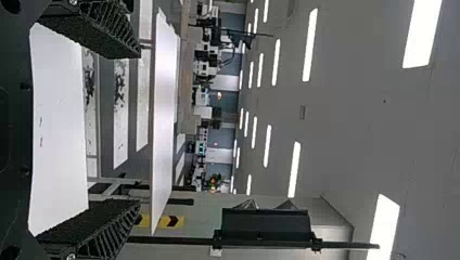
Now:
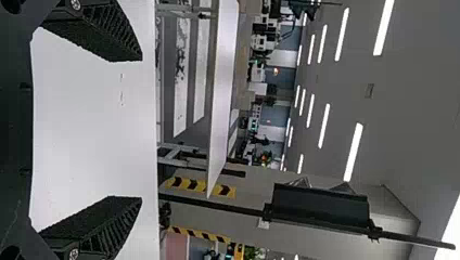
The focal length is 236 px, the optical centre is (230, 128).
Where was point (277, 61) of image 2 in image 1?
[220, 85]
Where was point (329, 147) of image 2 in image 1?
[273, 166]
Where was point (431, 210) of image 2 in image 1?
[360, 216]
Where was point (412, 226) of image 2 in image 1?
[347, 233]
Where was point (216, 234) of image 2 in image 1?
out of view
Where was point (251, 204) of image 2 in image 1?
[200, 232]
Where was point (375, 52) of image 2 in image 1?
[304, 79]
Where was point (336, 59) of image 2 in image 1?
[273, 83]
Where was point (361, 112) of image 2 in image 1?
[298, 132]
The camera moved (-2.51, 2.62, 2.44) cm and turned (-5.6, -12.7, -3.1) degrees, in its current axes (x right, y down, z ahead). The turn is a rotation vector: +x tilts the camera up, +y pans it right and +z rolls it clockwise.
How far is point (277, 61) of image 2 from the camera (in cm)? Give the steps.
Same point in image 1: (220, 85)
Lens distortion: small
Without the rotation = (220, 85) rotated by (5.6, 12.7, 3.1) degrees = (276, 61)
Shift in x = 276 - 277 = -1 px, too small to triangulate
Depth by eye ≈ 1280.2 cm
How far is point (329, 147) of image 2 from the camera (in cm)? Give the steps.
Same point in image 1: (273, 166)
Lens distortion: small
Without the rotation = (273, 166) rotated by (5.6, 12.7, 3.1) degrees = (328, 148)
Shift in x = 328 - 329 = -1 px, too small to triangulate
Depth by eye ≈ 579.2 cm
